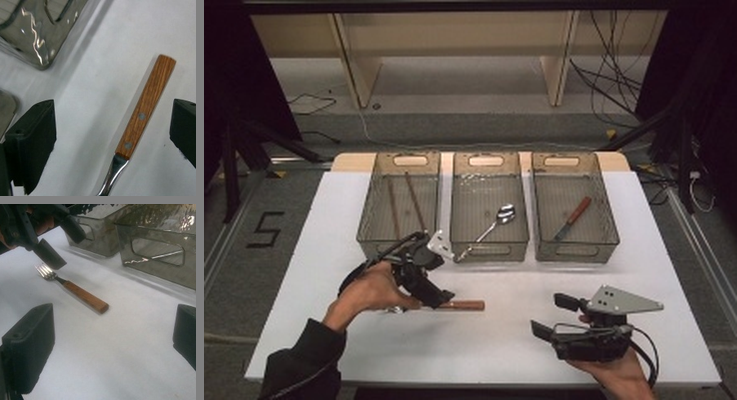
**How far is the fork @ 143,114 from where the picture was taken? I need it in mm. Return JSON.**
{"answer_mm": 149}

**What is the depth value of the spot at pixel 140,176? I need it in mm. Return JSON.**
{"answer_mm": 151}

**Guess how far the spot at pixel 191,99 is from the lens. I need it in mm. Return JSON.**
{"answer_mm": 160}

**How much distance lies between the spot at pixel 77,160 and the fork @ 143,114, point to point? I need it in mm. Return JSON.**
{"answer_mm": 70}

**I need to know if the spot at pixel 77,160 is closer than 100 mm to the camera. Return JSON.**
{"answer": false}

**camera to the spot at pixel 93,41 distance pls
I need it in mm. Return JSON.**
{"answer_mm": 176}

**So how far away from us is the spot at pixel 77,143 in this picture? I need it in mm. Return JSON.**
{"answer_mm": 159}

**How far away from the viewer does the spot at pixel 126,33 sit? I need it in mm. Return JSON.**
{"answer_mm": 175}

